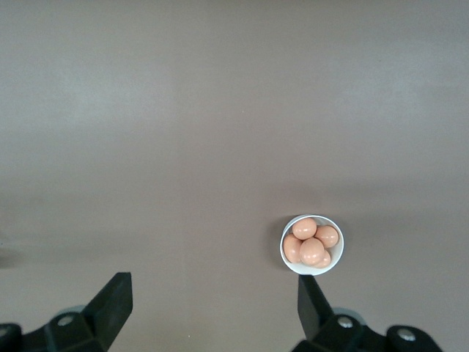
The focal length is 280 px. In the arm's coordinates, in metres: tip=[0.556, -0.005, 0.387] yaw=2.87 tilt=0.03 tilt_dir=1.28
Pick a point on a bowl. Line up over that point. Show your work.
Bowl: at (300, 268)
Spot straight below the gripper: (228, 179)
Gap right in the picture ≈ 0.134 m
Gap up in the picture ≈ -0.166 m
Picture right, in the arm's axes = (cos(yaw), sin(yaw)) = (cos(2.87), sin(2.87)) = (-0.963, 0.268)
Picture up, in the arm's axes = (-sin(yaw), cos(yaw)) = (-0.268, -0.963)
Move = gap right × picture right + gap up × picture up = 0.134 × (-0.963, 0.268) + (-0.166) × (-0.268, -0.963) = (-0.085, 0.196) m
New position = tip + move = (0.556, -0.005) + (-0.085, 0.196) = (0.471, 0.191) m
Distance to move = √((-0.085)² + 0.196²) = 0.214 m
Lined up before the move (within 0.02 m)? 0.214 ≥ 0.02, so no
